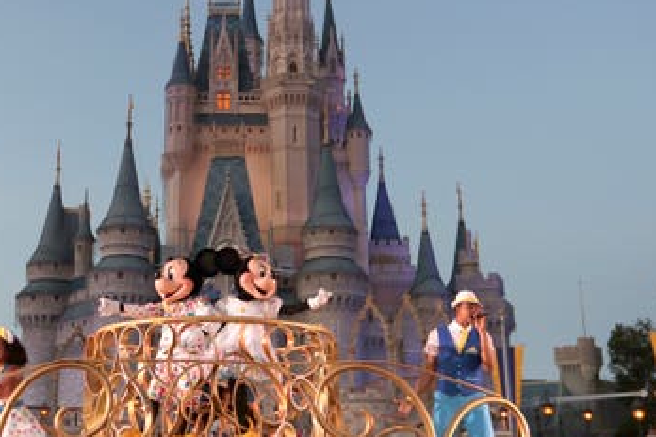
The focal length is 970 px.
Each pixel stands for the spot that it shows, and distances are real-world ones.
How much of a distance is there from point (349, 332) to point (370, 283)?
8022 mm

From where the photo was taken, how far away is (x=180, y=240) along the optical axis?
58854 millimetres

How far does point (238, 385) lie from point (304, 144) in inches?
2104

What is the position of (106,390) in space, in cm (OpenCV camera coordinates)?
(-115, 89, 498)

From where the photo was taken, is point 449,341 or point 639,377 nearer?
point 449,341

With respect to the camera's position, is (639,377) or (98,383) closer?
(98,383)

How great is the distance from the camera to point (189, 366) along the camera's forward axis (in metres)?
6.02

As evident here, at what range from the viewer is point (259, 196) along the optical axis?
6057 centimetres

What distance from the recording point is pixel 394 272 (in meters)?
61.0

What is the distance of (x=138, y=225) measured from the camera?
52796 mm

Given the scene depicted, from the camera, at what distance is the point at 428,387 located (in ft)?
22.7

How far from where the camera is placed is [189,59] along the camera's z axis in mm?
63330

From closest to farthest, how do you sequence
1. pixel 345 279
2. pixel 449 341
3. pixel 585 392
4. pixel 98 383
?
pixel 98 383 → pixel 449 341 → pixel 345 279 → pixel 585 392

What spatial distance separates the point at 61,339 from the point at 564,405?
31.3 meters

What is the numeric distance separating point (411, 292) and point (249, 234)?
33.3 ft

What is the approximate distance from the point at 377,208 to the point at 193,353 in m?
57.2

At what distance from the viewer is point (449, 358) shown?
23.8 feet

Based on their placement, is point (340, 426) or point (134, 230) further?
point (134, 230)

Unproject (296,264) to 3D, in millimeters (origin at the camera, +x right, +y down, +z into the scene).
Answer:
(-1831, 2670, 56483)

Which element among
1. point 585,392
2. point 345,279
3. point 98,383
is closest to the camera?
point 98,383

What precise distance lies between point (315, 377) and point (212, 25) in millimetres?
60570

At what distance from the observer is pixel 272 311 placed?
7176mm

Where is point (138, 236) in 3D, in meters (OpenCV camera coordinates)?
(-10.39, 0.99, 52.67)
